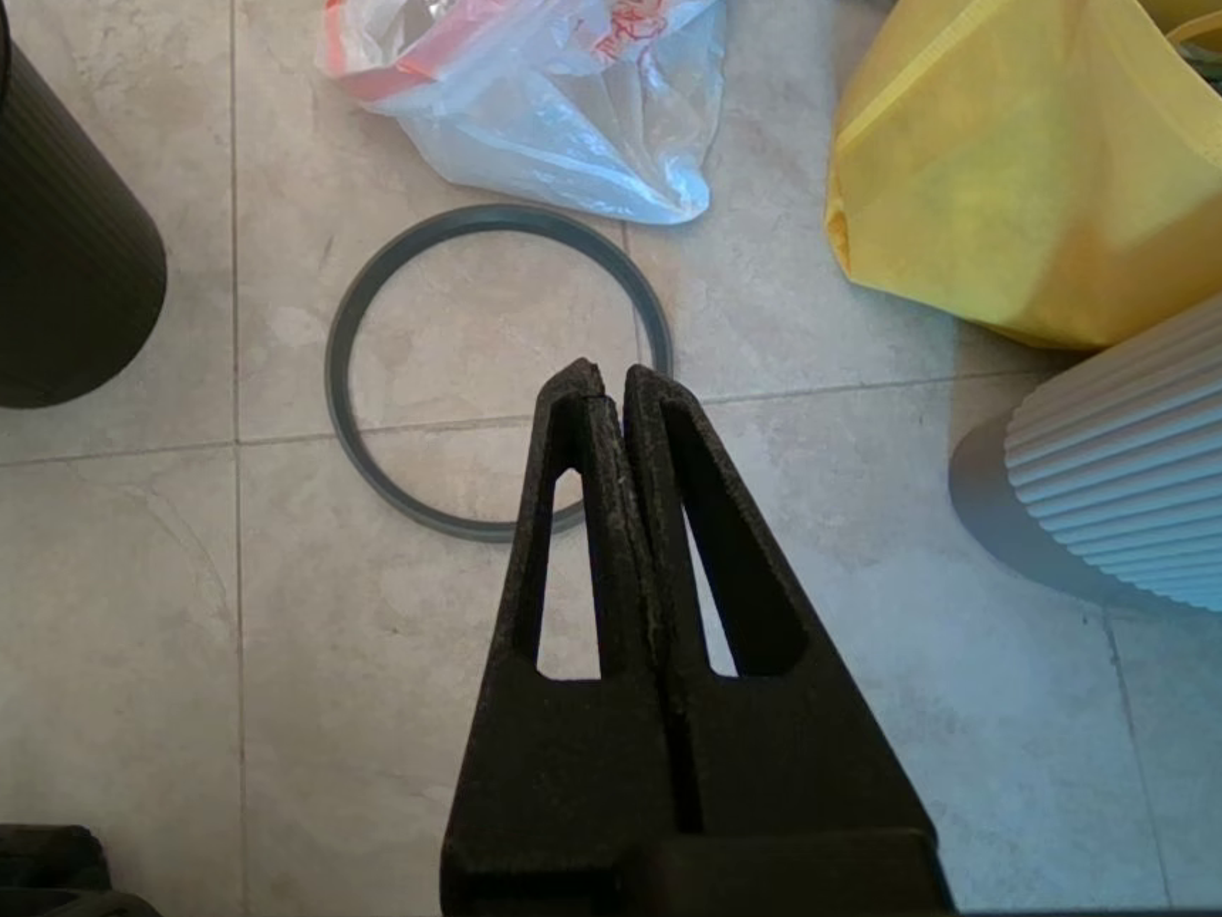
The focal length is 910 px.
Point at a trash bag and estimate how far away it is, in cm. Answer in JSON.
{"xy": [522, 26], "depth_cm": 55.9}
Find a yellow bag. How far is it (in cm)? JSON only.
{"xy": [1064, 194], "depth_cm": 51.0}
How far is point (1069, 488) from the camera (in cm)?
50.5
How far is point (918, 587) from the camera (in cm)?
64.3
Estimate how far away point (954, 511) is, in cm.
65.6
